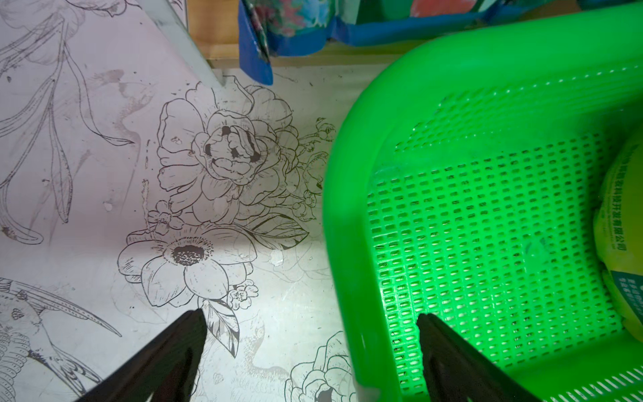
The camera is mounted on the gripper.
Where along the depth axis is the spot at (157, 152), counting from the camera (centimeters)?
16.7 centimeters
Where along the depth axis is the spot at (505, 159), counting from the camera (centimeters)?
18.7 centimeters
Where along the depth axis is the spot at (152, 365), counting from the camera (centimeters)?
6.4 centimeters
